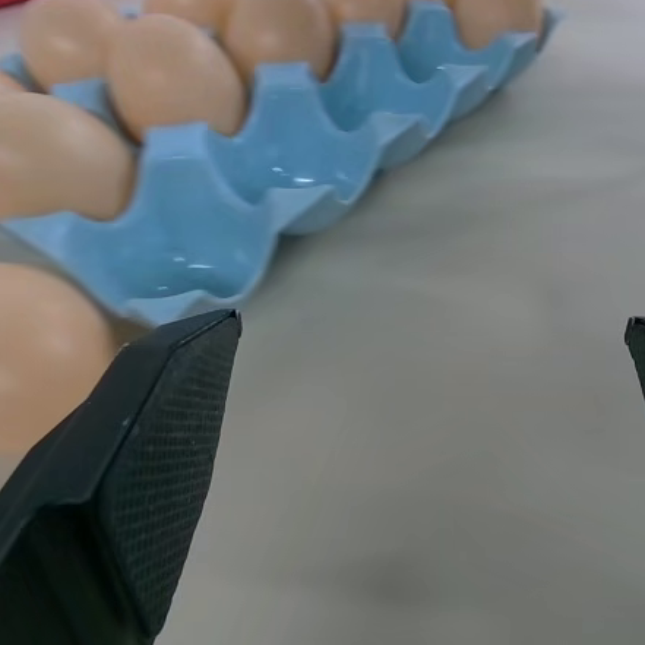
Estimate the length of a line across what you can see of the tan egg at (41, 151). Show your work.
True span ≈ 3.3 cm
Endpoints: (40, 214), (42, 96)
Apparent span = √((42 - 40)² + (214 - 96)²) = 118 px
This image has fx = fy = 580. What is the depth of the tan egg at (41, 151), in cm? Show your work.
Distance from the camera = focal length · true span / apparent span = 580 · 3.3 / 118 = 16.2 cm
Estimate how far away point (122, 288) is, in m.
0.155
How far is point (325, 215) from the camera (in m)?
0.172
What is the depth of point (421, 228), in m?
0.200
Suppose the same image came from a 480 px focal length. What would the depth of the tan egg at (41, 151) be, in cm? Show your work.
Distance from the camera = focal length · true span / apparent span = 480 · 3.3 / 118 = 13.4 cm
